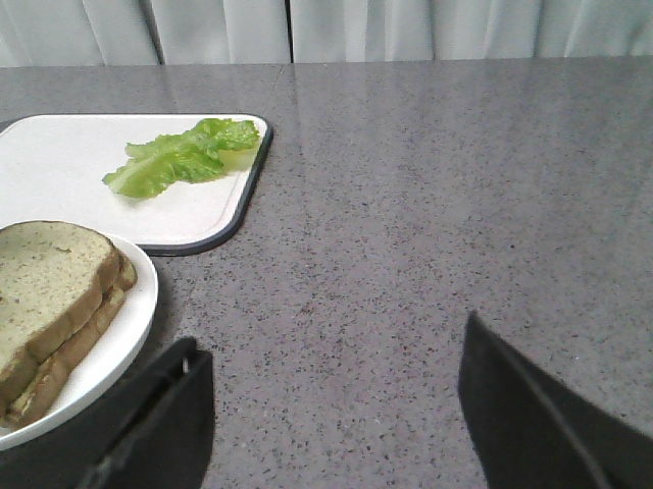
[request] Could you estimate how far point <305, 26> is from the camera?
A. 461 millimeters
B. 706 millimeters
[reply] B
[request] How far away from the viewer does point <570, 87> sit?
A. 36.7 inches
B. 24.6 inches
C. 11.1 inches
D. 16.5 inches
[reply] B
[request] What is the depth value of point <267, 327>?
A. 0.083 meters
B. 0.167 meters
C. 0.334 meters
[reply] C
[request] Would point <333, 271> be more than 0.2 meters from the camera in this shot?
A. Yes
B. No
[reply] A
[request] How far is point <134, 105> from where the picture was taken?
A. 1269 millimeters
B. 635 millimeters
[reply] B
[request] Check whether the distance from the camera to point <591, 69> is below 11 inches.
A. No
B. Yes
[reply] A
